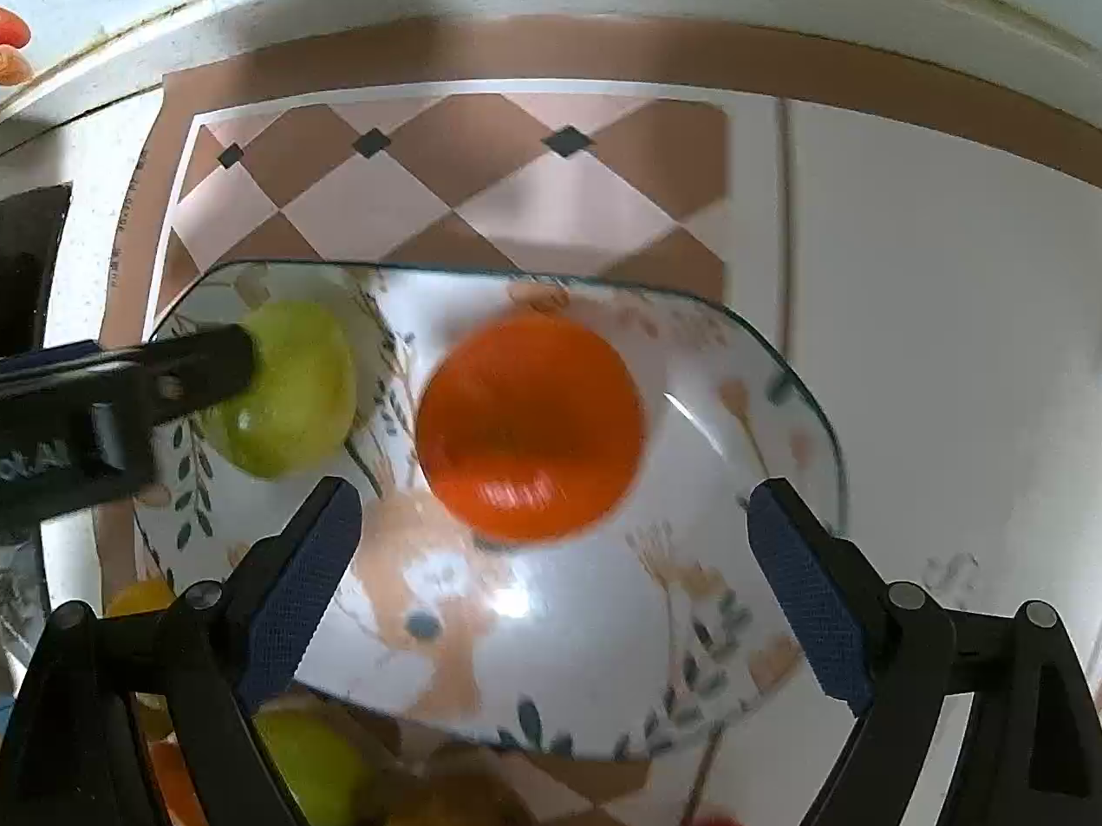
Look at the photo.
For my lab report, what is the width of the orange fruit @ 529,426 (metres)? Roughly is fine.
about 0.06 metres

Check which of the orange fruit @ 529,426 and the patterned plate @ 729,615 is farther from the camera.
the patterned plate

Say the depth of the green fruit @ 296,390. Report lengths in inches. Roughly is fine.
about 6 inches

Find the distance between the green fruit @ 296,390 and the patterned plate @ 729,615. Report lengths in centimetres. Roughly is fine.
about 15 centimetres

